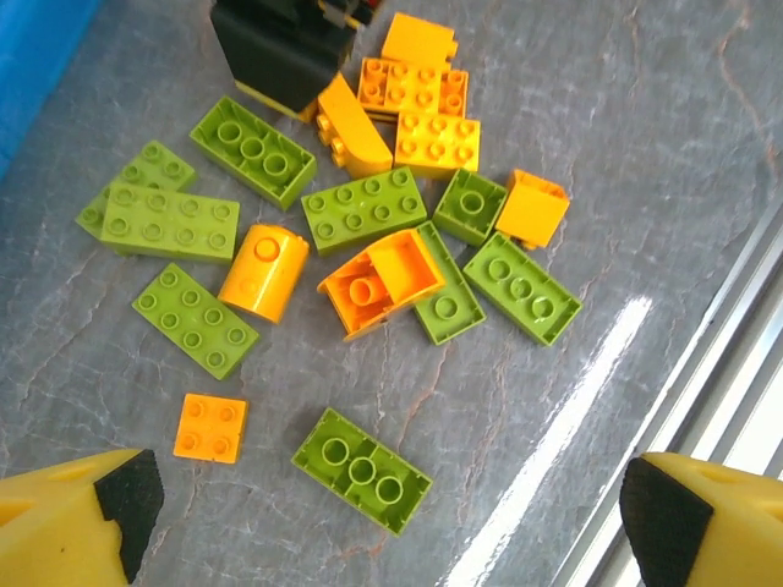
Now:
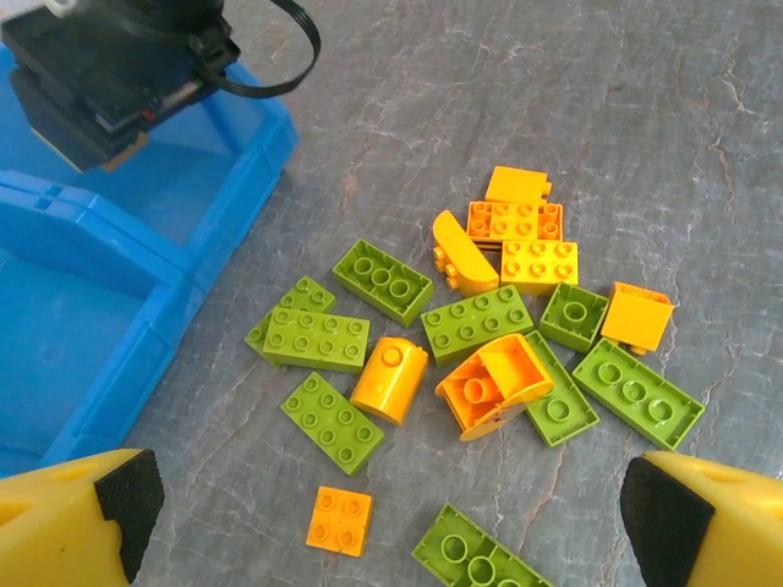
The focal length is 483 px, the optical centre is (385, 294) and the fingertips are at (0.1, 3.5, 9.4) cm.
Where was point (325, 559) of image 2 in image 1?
[197, 467]
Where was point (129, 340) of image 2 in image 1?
out of view
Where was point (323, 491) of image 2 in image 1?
[191, 398]
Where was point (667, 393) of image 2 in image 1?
[551, 290]
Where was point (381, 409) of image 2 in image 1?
[254, 309]
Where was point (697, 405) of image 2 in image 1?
[576, 302]
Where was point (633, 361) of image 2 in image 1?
[523, 257]
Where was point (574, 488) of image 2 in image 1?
[455, 383]
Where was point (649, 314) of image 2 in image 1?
[544, 209]
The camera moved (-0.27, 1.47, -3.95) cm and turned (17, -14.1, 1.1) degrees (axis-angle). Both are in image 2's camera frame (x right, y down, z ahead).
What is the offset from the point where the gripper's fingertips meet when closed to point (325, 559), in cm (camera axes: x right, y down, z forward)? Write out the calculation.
Same point in image 1: (197, 467)
Lens distortion: small
With the camera's turn undone = (197, 467) rotated by (-17, 14.1, -1.1) degrees = (311, 638)
Disparity in y = 638 - 559 = 79 px
Pixels from centre = 638 - 294 = 344 px
Depth = (focal length * move down - pixels from centre * move ahead) / disparity = (483 * 1.47 - 344 * (-3.95)) / 79 = (710.01 - (-1358.8)) / 79 = 2068.81 / 79 = 26.2 cm
Right of the camera = (x - centre x) * depth / focal length = (325 - 385) * 26.2 / 483 = -3.3 cm
Down from the camera = (y - centre y) * depth / focal length = (559 - 294) * 26.2 / 483 = 14.4 cm
Offset = (right, down, depth) - fingertips = (-3.3, 14.4, 26.2) - (0.1, 3.5, 9.4) = (-3.4, 10.9, 16.8) cm
Would the fingertips close on that exact spot? no
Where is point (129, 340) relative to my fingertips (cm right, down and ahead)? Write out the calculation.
Same point in image 1: out of view, so can't triangulate
Estimated depth ~ 29.4 cm
Right of the camera ~ -15.8 cm
Down from the camera ~ 2.8 cm
Offset = (right, down, depth) - fingertips = (-15.8, 2.8, 29.4) - (0.1, 3.5, 9.4) = (-15.9, -0.7, 20.0) cm
Would the fingertips close on that exact spot? no
